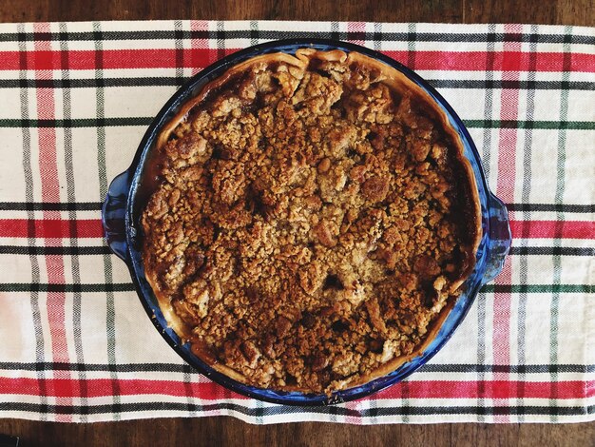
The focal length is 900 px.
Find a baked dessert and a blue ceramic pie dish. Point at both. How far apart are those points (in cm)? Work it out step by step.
Baked dessert: pixel (310, 220), depth ≈ 62.5 cm
Blue ceramic pie dish: pixel (130, 230), depth ≈ 62.8 cm
Gap in the image plane ≈ 12.5 cm
Depth gap = 62.8 - 62.5 = 0.3 cm
Straight-line distance = sqrt(gap in the image plane^2 + depth gap^2) = sqrt(12.5^2 + 0.3^2) = 12.5 cm
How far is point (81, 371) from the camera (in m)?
0.719
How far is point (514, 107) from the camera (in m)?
0.701
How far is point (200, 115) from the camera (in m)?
0.617
